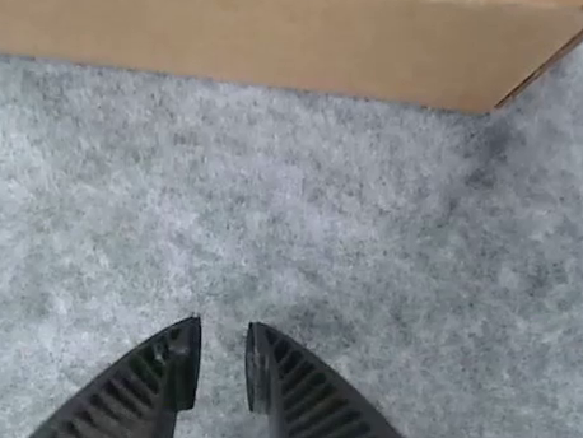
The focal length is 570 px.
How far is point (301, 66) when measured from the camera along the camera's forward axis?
15.3 cm

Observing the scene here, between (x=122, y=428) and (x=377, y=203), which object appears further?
(x=377, y=203)

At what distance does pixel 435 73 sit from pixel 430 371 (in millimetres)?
78

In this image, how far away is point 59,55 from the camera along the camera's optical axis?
15.8 centimetres

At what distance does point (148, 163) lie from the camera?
0.160m

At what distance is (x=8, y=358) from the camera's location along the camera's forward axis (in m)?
0.144

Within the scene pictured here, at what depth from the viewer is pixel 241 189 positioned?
0.526 feet

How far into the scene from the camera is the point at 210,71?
160 millimetres

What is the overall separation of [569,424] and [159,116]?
0.456 ft

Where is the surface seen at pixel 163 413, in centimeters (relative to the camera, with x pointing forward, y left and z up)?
(10.4, 2.4, -3.6)

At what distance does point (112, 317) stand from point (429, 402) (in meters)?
0.087

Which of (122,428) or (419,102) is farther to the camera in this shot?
(419,102)

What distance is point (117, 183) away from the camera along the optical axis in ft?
0.520

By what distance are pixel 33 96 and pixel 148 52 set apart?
3.7 cm

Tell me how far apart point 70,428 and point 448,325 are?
10.4 cm

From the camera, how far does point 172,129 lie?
162 mm

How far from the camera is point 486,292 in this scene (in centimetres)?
16.3

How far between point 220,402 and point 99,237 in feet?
0.181

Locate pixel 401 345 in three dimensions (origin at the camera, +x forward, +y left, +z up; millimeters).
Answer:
(157, -30, -35)

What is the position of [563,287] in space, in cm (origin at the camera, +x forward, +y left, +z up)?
(16.5, -7.6, -1.9)

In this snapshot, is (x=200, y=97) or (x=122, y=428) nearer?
(x=122, y=428)
